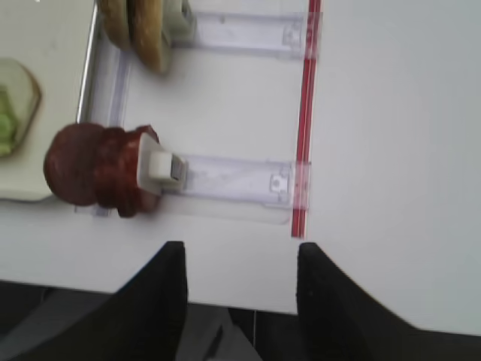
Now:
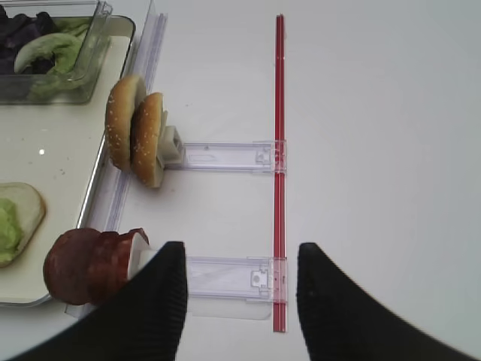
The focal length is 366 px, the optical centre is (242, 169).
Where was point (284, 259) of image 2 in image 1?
[307, 163]
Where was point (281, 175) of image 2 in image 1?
[312, 62]
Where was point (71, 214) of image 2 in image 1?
[69, 98]
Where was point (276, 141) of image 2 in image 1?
[310, 13]
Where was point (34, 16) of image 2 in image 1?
out of view
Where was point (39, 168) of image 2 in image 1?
[25, 41]
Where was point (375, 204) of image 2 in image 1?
[422, 103]
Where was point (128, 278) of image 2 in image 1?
[137, 185]
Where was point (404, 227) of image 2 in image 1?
[451, 131]
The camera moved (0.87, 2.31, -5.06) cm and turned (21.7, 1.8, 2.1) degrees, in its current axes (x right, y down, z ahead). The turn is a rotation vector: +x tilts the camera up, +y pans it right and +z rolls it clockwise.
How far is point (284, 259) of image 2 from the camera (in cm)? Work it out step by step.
Same point in image 1: (307, 163)
Lens distortion: small
Without the rotation = (307, 163) rotated by (-21.7, -1.8, -2.1) degrees = (301, 305)
Parallax in y = 305 - 259 = 46 px
Pixels from centre = 305 - 169 = 136 px
Depth = (focal length * move down - pixels from centre * move ahead) / parallax = (366 * 2.31 - 136 * (-5.06)) / 46 = (845.46 - (-688.16)) / 46 = 1533.62 / 46 = 33.3 cm
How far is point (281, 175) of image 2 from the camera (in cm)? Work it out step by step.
Same point in image 1: (312, 62)
Lens distortion: small
Without the rotation = (312, 62) rotated by (-21.7, -1.8, -2.1) degrees = (296, 202)
Parallax in y = 202 - 175 = 27 px
Pixels from centre = 202 - 169 = 33 px
Depth = (focal length * move down - pixels from centre * move ahead) / parallax = (366 * 2.31 - 33 * (-5.06)) / 27 = (845.46 - (-166.98)) / 27 = 1012.44 / 27 = 37.5 cm
